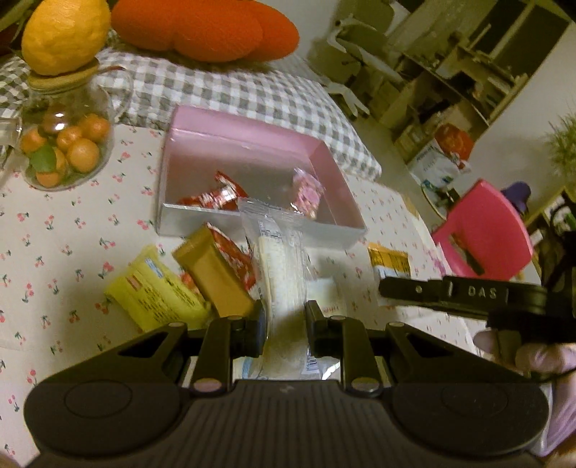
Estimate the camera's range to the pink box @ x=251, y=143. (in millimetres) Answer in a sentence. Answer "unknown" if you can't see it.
That's 404 millimeters.
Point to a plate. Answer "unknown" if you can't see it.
unknown
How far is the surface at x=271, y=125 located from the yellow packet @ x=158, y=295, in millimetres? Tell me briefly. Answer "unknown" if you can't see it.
Around 311 millimeters, point to point.
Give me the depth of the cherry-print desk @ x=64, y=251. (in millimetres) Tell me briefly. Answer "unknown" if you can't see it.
Roughly 190 millimeters.
